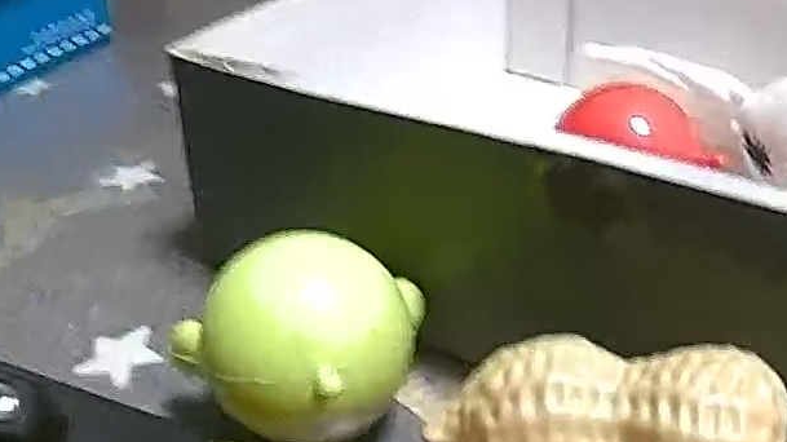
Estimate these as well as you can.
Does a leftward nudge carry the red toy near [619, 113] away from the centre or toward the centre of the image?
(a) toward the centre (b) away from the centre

a

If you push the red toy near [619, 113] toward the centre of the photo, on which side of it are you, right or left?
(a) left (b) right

b

